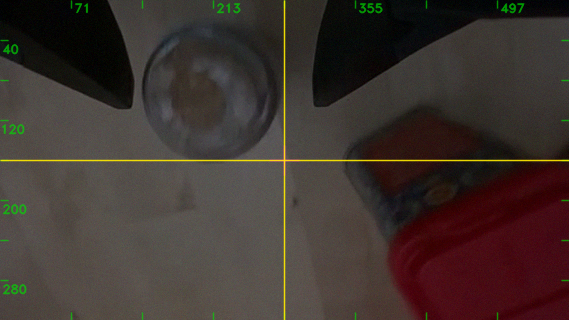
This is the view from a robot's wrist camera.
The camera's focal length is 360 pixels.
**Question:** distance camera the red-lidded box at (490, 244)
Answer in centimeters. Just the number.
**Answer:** 7.9

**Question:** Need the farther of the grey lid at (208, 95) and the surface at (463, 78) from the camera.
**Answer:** surface at (463, 78)

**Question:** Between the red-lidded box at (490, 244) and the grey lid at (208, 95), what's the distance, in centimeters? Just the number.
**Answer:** 7.3

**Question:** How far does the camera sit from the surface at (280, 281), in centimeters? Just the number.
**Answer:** 17.9

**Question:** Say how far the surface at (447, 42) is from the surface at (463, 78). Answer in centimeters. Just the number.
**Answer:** 1.6

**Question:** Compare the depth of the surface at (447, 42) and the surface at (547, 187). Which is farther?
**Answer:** surface at (447, 42)

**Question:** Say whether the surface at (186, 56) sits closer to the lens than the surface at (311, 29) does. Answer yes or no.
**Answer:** yes

